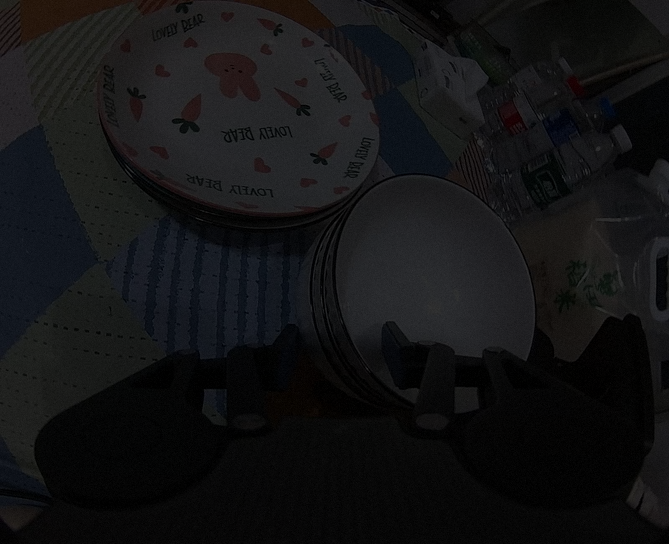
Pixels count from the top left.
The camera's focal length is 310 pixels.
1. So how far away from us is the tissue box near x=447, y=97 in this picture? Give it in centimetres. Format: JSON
{"estimate_cm": 35.9}
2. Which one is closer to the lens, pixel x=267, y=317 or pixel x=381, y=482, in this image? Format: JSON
{"estimate": "pixel x=381, y=482"}
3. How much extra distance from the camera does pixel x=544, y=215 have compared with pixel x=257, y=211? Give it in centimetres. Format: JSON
{"estimate_cm": 19.6}
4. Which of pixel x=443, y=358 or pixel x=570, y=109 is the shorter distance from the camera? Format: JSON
{"estimate": "pixel x=443, y=358"}
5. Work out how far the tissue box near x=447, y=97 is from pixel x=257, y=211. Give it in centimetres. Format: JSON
{"estimate_cm": 33.9}
